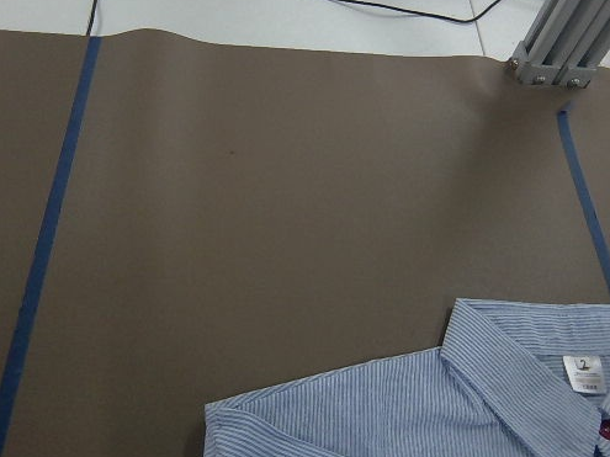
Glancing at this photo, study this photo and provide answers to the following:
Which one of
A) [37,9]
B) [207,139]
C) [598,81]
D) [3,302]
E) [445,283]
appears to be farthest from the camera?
[37,9]

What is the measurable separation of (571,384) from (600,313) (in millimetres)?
60

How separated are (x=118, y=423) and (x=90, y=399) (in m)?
0.02

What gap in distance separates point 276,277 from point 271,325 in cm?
3.4

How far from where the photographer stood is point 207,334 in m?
0.36

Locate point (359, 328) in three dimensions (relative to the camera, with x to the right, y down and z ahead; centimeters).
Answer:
(3.5, 6.5, 37.6)

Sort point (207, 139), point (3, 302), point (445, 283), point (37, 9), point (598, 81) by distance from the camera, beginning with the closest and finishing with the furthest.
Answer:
point (3, 302), point (445, 283), point (207, 139), point (598, 81), point (37, 9)

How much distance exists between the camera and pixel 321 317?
37.7 centimetres

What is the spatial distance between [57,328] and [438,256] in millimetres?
256

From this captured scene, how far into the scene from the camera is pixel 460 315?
0.38 meters

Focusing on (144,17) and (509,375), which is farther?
(144,17)

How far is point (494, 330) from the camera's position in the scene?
0.37m

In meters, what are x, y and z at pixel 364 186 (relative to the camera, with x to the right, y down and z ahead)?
(0.045, -0.032, 0.433)

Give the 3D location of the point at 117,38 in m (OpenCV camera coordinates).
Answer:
(-0.158, -0.160, 0.481)

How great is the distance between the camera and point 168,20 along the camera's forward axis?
0.65m

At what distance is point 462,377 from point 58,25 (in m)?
0.56

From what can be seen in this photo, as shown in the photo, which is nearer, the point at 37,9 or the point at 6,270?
the point at 6,270

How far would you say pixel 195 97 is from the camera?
1.510 feet

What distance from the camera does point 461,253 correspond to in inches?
16.22

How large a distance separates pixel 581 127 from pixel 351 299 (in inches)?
10.47

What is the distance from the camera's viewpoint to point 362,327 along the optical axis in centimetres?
37.7

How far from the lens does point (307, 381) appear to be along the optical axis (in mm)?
353

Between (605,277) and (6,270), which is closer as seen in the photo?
(6,270)
